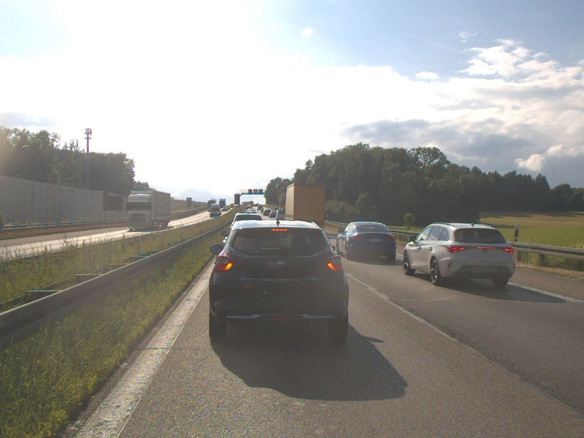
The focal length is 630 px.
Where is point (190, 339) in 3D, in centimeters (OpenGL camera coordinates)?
(-126, -143, -783)

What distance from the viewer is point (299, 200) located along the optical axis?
51.0m

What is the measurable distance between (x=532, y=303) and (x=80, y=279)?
799 cm

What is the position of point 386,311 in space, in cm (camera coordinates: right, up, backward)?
(157, -146, -1048)

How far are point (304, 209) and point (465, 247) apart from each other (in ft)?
121

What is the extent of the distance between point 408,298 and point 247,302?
17.7 feet

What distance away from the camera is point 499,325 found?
9194 millimetres

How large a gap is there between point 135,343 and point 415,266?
11.0 m

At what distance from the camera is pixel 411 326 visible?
9021 millimetres

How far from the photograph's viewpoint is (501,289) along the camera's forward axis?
14.4 metres

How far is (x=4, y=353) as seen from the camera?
5009 mm

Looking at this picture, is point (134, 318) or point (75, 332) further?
point (134, 318)

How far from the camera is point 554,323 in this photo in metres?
9.42

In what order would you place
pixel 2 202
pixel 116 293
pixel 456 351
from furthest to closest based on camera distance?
pixel 2 202, pixel 116 293, pixel 456 351

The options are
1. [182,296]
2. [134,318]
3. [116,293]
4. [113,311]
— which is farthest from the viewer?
[182,296]

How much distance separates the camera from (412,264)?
17.2 metres

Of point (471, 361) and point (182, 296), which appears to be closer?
point (471, 361)

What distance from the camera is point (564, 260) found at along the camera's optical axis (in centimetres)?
2044

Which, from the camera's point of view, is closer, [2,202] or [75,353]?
[75,353]

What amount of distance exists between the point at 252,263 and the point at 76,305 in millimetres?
2052

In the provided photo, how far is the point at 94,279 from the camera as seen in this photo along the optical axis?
866 centimetres

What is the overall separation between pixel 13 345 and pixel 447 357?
176 inches

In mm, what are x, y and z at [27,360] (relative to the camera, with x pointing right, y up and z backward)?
(-2145, -1088, -5072)
